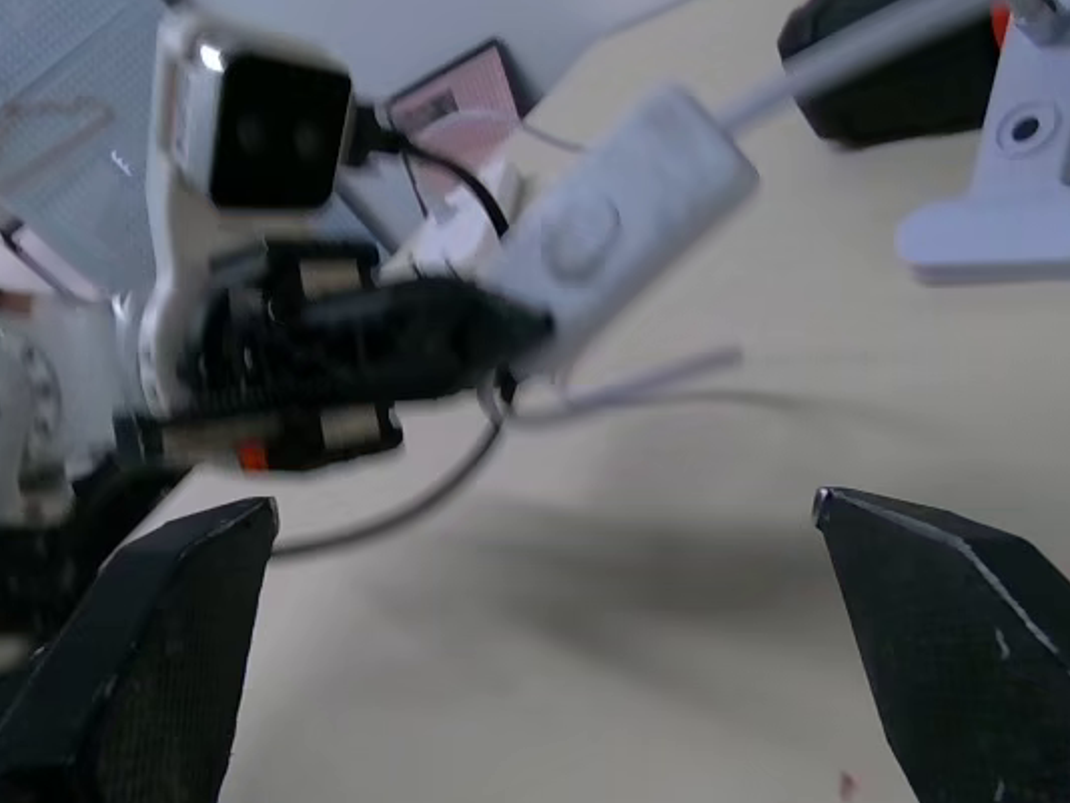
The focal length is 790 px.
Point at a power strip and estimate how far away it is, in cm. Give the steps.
Location: (658, 183)
Edges: (528, 303), (719, 126)
Apparent size = √((719 - 528)² + (303 - 126)²) = 260 px
Physical size ≈ 4.8 cm
Distance from the camera = focal length × physical size / apparent size = 790 × 4.8 / 260 = 14.6 cm
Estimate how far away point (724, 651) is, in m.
0.241
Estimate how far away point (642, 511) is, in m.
0.305
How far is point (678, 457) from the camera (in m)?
0.313
